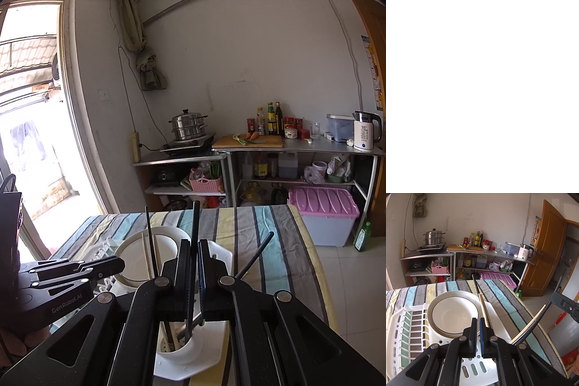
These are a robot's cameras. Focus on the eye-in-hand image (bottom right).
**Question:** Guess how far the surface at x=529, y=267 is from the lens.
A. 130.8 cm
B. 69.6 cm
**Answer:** A

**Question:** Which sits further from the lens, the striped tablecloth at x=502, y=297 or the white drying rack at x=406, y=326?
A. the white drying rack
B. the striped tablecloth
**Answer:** B

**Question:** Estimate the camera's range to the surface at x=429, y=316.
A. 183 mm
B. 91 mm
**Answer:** A

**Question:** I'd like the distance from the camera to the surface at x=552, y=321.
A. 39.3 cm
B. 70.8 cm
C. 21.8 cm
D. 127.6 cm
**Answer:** D

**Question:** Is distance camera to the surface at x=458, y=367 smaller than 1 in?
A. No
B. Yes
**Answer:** A

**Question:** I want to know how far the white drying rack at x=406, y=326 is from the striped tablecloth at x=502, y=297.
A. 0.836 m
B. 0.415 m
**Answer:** B

